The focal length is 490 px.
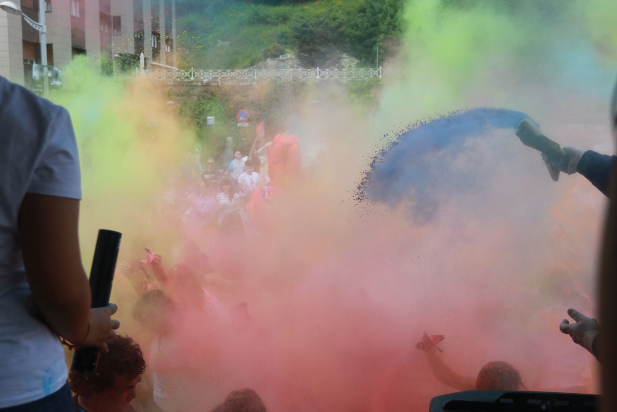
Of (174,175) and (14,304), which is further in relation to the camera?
(174,175)

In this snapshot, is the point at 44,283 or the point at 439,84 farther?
the point at 439,84

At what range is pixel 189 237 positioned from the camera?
3959mm

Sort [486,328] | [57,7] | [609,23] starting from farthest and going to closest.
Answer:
[57,7]
[609,23]
[486,328]

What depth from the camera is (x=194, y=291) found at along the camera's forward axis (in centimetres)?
271

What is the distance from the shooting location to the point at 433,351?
232 cm

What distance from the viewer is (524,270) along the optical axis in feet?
9.25

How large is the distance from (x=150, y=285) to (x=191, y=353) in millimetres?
559

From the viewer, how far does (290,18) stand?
19.5ft

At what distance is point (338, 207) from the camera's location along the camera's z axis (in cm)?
358

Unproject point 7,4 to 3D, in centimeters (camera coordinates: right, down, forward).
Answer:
(-291, -195, 475)

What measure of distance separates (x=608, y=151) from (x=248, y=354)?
320 centimetres

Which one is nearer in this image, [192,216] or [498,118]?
[498,118]

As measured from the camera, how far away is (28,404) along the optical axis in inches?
28.2

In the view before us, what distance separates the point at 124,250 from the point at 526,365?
2756mm

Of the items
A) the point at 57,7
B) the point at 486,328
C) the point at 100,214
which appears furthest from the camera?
the point at 57,7

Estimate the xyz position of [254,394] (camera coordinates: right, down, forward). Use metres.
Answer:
(-0.18, 0.65, 1.68)

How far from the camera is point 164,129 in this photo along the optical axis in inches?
181

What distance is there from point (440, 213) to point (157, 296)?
163 cm

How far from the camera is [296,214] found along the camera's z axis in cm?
378

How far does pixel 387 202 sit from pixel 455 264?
1.78ft

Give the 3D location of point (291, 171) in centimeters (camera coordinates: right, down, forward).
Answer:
(-15, -30, 429)

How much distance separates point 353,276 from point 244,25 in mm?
3642
